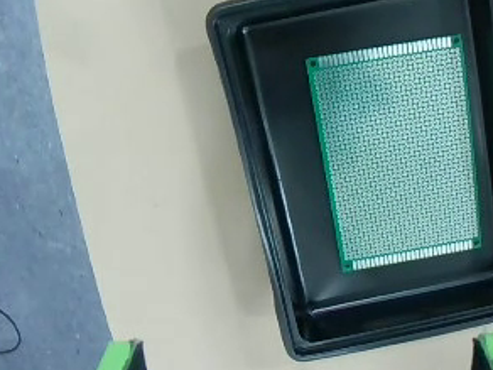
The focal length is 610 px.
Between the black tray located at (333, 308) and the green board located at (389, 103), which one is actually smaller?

The green board

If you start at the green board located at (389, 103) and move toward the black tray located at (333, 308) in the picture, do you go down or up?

Down

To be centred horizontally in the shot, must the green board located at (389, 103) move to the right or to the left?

Left

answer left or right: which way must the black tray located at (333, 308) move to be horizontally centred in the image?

Left

